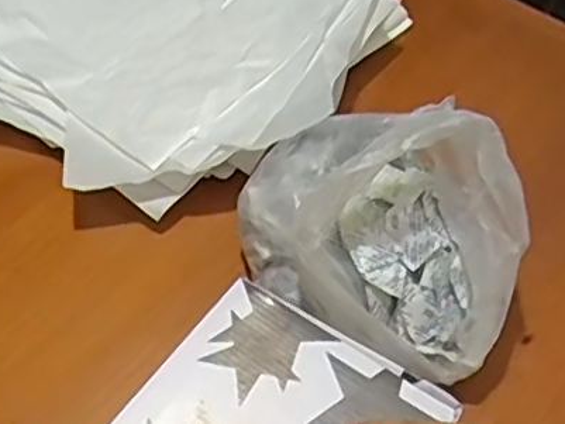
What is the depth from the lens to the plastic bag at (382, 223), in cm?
54.8
